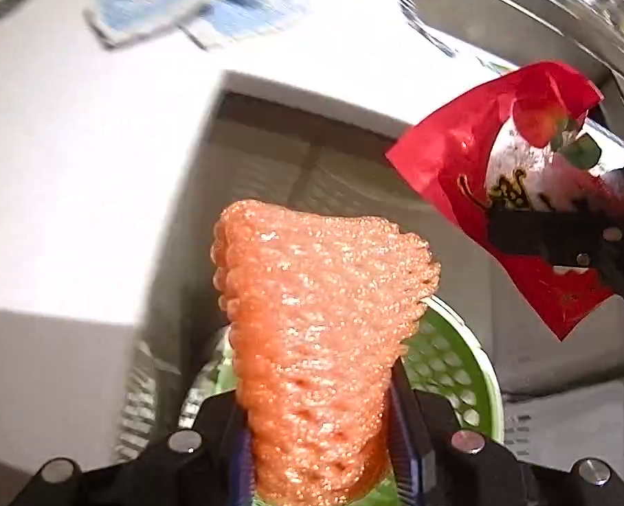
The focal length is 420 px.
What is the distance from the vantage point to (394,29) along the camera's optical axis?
0.899 ft

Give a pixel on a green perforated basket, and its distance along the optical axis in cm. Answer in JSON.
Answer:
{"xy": [459, 373], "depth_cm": 38.5}

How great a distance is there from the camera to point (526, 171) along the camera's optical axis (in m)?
0.134

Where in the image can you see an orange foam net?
(318, 346)

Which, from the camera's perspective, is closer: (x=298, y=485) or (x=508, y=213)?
(x=298, y=485)

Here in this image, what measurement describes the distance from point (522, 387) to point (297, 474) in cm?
106.4

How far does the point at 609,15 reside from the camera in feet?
1.799

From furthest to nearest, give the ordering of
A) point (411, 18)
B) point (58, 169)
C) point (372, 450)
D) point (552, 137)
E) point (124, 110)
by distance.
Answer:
point (411, 18)
point (124, 110)
point (58, 169)
point (552, 137)
point (372, 450)

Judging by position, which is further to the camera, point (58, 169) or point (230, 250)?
point (58, 169)

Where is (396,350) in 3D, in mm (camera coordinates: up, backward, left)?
(-24, -102, -21)

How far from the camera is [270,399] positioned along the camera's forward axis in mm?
88

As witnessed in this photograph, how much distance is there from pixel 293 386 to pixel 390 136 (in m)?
0.207

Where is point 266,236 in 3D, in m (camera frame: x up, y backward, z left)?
(0.004, -0.102, 0.011)

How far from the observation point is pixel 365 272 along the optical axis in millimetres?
105

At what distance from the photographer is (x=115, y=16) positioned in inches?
8.32

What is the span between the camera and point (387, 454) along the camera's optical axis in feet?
0.310

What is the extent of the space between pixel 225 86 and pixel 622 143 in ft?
1.196

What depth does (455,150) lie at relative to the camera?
5.85 inches

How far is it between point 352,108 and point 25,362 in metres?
0.216
